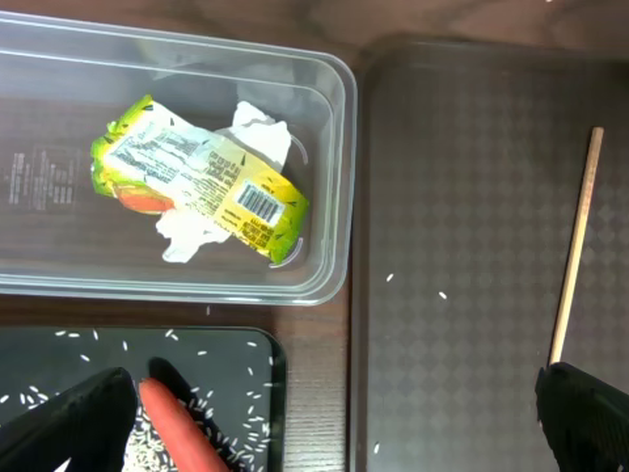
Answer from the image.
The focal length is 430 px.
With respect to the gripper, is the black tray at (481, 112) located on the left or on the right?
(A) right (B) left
(A)
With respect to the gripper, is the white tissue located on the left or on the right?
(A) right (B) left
(B)
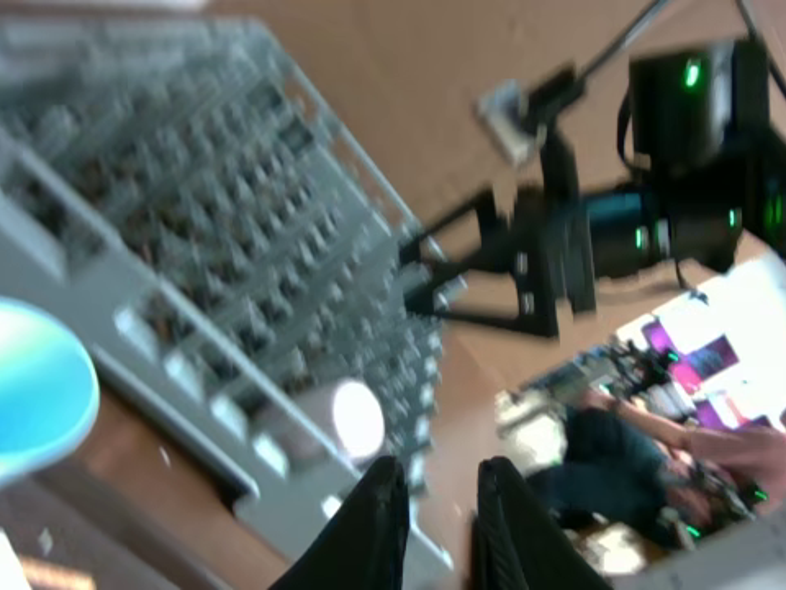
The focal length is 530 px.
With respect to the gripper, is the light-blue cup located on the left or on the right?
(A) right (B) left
(B)
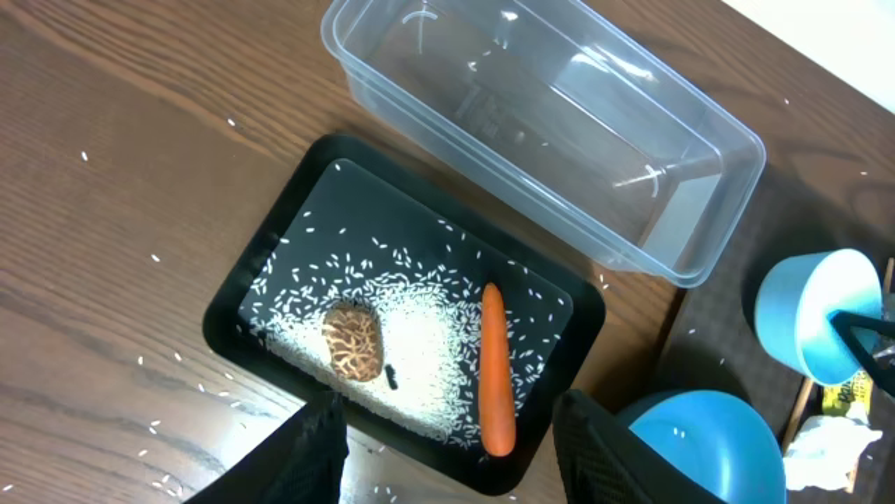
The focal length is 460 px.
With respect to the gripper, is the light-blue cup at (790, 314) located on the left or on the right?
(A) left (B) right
(B)
